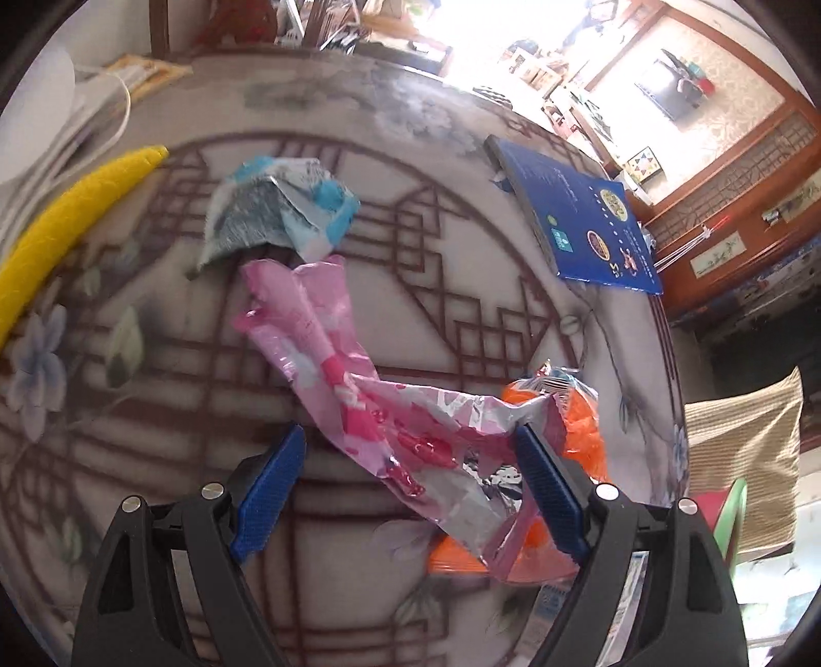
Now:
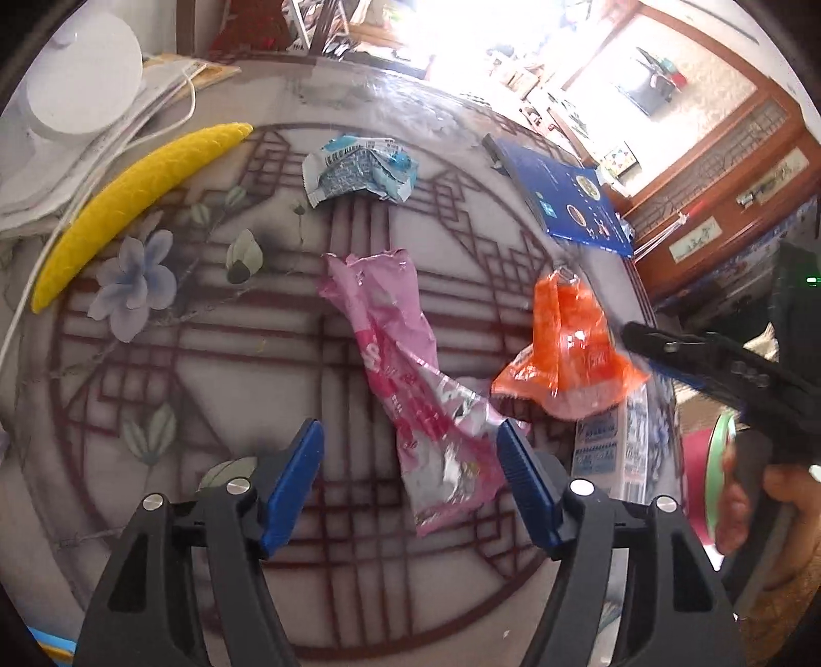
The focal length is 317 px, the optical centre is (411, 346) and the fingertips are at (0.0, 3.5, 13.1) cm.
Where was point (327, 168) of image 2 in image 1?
[227, 209]
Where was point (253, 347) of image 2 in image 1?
[134, 473]
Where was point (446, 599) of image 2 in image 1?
out of view
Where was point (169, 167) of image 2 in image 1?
[56, 227]
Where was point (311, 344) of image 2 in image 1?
[190, 475]
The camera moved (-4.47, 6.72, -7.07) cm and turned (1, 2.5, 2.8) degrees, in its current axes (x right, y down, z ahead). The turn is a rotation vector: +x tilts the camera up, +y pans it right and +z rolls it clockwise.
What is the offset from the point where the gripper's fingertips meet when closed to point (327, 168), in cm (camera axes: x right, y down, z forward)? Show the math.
Match in image 1: (227, 209)
Lens distortion: too large to triangulate
Estimated depth ≈ 20.3 cm
Right of the camera ≈ -6.2 cm
Down from the camera ≈ -13.2 cm
From the fingertips = (right, down, depth) − fingertips = (-6.2, -13.2, 20.3) − (0.0, 3.5, 13.1) = (-6.2, -16.7, 7.2) cm
Would closing now pinch that exact spot? no
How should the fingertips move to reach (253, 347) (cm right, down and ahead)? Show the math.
Match in image 1: (134, 473)
Lens distortion: too large to triangulate
Estimated depth ≈ 16.0 cm
Right of the camera ≈ -8.7 cm
Down from the camera ≈ 0.1 cm
From the fingertips = (right, down, depth) − fingertips = (-8.7, 0.1, 16.0) − (0.0, 3.5, 13.1) = (-8.7, -3.4, 2.9) cm
Would closing now pinch that exact spot? no
